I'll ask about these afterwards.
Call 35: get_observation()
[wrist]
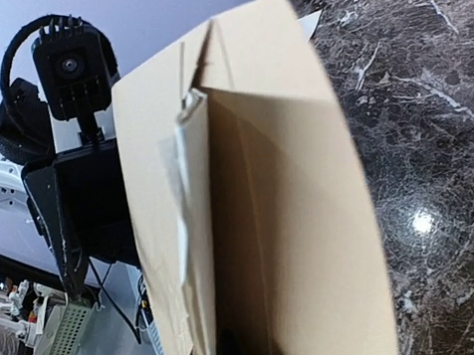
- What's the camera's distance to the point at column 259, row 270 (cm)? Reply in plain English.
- Approximately 7.5 cm.
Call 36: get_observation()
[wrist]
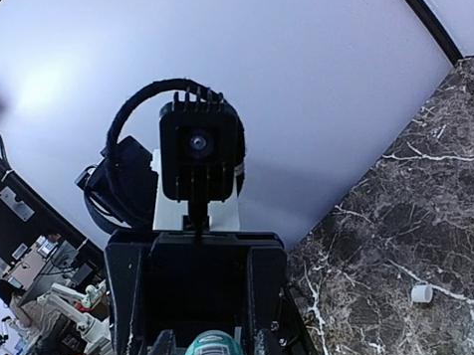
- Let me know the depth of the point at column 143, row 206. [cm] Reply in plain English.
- Looks like 24.6 cm.
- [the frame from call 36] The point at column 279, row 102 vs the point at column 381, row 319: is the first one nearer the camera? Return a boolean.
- false
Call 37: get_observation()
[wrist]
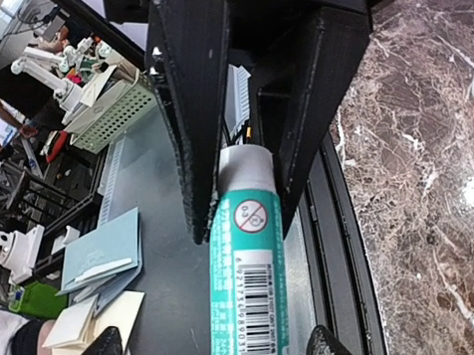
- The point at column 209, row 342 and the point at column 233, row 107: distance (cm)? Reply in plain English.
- 36.2 cm or so.
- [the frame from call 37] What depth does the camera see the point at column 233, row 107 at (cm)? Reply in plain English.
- Maybe 55.2 cm.
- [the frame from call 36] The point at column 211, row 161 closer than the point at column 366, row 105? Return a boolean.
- true
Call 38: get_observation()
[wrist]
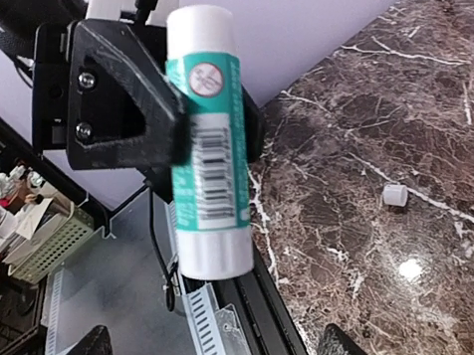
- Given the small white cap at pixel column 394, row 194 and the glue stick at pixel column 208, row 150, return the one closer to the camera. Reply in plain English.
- That's the glue stick.
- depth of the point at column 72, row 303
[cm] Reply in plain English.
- The point at column 72, row 303 sits about 61.4 cm away.
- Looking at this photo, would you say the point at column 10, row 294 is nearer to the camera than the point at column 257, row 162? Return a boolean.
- false
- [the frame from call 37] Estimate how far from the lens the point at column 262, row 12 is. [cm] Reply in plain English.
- Its depth is about 9.8 cm.
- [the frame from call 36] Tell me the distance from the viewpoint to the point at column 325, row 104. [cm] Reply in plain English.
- The depth is 75.5 cm.
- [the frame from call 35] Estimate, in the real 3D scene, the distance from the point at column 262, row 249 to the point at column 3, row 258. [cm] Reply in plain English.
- 87.9 cm
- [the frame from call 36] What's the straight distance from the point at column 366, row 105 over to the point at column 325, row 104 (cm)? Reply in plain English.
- About 10.8 cm, straight-line.
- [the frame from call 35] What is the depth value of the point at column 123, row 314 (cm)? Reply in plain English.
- The depth is 65.1 cm.
